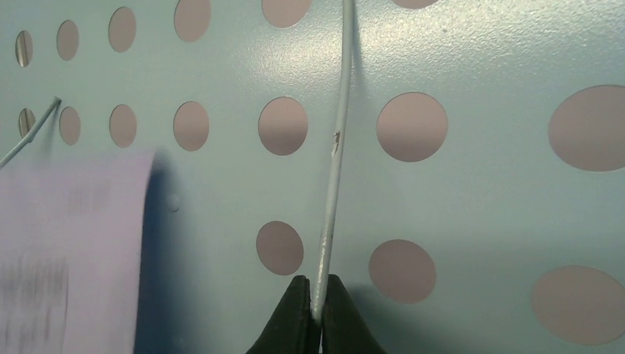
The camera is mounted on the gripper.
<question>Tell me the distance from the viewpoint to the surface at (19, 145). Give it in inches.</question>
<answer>~6.7 in</answer>
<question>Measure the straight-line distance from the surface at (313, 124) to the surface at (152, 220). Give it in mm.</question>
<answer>~90 mm</answer>
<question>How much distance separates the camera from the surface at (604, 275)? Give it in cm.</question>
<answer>~7.4 cm</answer>
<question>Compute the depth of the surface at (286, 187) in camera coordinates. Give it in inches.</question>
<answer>~4.4 in</answer>
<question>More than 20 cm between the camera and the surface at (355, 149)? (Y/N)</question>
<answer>N</answer>
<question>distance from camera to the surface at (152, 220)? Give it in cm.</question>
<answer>~14.5 cm</answer>
